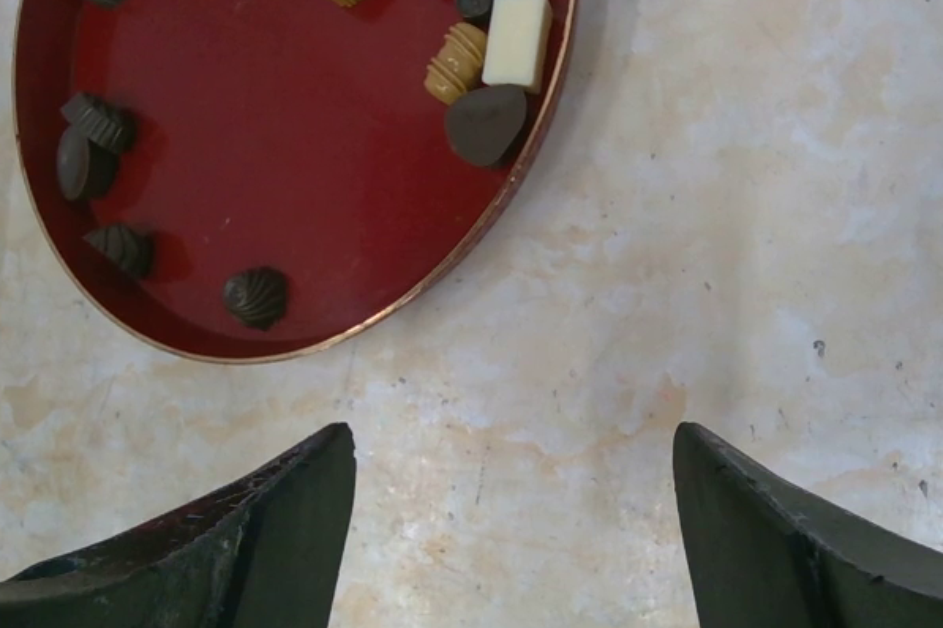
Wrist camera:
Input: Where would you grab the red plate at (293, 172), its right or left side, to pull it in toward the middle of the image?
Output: right
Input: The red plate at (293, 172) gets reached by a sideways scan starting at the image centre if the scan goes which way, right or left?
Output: left
